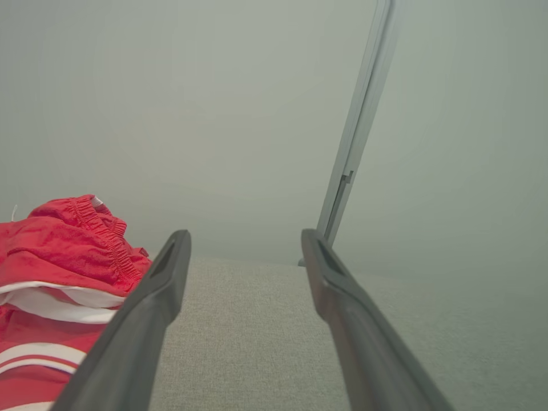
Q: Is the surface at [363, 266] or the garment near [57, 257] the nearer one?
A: The garment near [57, 257]
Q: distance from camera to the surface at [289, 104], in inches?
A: 25.7 inches
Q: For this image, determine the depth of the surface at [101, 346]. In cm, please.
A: 6.0 centimeters
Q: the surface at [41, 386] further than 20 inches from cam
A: No
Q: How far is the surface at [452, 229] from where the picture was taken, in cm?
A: 86.5 centimeters
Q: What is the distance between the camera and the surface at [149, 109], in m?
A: 0.598 meters
